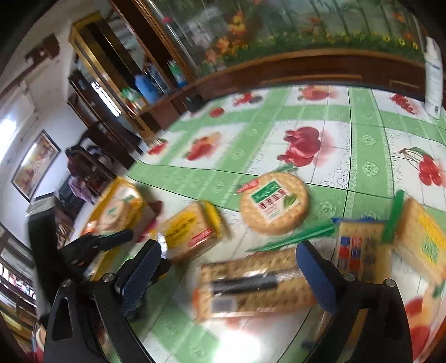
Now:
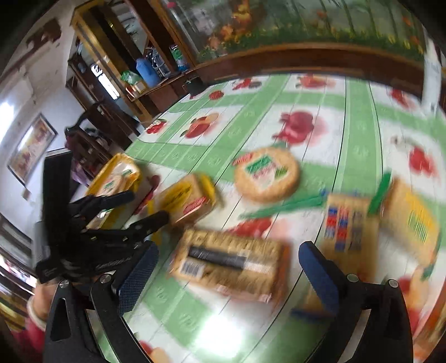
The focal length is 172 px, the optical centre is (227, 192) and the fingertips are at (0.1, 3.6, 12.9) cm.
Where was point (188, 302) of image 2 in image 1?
[198, 334]
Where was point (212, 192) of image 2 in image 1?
[218, 222]
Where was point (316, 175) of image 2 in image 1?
[325, 200]
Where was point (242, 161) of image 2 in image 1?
[248, 188]
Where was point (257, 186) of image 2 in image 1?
[264, 217]
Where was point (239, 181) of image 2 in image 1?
[245, 210]
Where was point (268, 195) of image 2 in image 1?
[277, 227]
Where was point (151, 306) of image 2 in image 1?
[160, 336]
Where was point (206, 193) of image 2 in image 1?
[211, 224]
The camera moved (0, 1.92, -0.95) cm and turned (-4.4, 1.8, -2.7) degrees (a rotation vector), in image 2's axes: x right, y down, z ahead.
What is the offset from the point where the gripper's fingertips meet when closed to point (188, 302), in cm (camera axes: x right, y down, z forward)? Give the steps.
In image 1: (198, 334)
Lens distortion: too large to triangulate
Depth ≈ 14.8 cm
Right of the camera ≈ -4.0 cm
Down from the camera ≈ 11.4 cm
Offset = (right, down, depth) - fingertips = (-4.0, 11.4, 14.8) - (0.1, 3.6, 12.9) = (-4.1, 7.8, 1.9) cm
Between the fingers? no
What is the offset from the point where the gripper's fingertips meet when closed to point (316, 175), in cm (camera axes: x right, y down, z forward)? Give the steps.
In image 1: (325, 200)
Lens distortion: too large to triangulate
Depth ≈ 17.6 cm
Right of the camera ≈ 10.1 cm
Down from the camera ≈ -1.9 cm
Offset = (right, down, depth) - fingertips = (10.1, -1.9, 17.6) - (0.1, 3.6, 12.9) = (10.0, -5.5, 4.7) cm
Between the fingers? no
